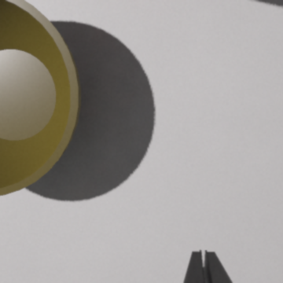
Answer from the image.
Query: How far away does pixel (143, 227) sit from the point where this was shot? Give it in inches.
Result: 7.1
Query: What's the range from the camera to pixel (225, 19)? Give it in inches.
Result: 6.4
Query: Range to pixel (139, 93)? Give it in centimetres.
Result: 17.3
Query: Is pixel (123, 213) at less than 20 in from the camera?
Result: Yes.
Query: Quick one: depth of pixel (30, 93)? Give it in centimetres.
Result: 17.7
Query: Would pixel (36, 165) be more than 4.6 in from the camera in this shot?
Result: Yes.
